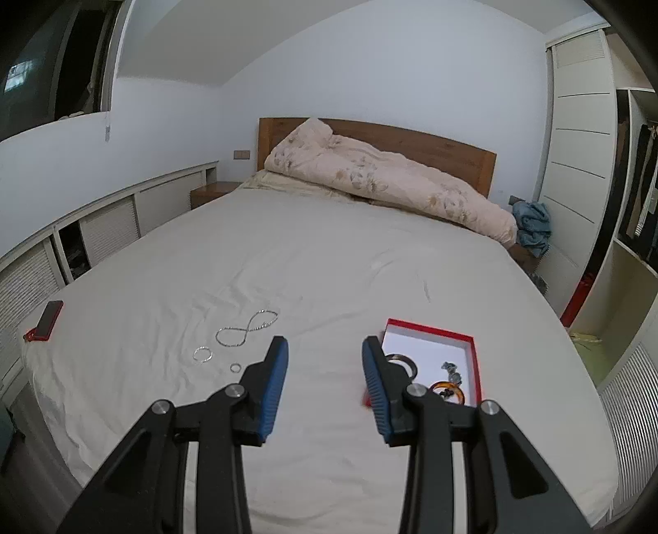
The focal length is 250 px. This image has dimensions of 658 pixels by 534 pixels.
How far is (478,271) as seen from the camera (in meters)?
0.881

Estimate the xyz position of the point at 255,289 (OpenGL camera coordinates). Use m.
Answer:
(-0.189, -0.058, -0.635)

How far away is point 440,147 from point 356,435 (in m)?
1.842

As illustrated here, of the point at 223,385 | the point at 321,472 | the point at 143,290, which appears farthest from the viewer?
the point at 143,290

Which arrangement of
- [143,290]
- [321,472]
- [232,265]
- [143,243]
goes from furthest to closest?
[143,243]
[232,265]
[143,290]
[321,472]

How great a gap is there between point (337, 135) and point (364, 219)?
87.3 centimetres

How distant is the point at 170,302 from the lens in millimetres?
545

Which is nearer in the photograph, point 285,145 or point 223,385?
point 223,385

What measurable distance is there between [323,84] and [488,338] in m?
1.927

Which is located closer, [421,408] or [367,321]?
[421,408]

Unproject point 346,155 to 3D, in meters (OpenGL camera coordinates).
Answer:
(0.117, 0.744, -1.572)

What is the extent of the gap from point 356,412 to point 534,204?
191.3cm

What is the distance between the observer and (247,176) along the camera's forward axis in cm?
206.5

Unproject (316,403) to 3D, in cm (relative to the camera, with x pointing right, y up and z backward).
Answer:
(-2.1, -22.6, -37.6)

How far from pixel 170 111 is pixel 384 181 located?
5.088 ft

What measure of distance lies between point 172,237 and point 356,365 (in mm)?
846

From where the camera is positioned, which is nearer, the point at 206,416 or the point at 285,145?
the point at 206,416

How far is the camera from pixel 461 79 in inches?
51.16

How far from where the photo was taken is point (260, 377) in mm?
88

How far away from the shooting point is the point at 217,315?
1.749ft

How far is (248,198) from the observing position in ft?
4.621

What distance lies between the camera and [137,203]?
4.225ft

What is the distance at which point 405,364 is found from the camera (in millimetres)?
460
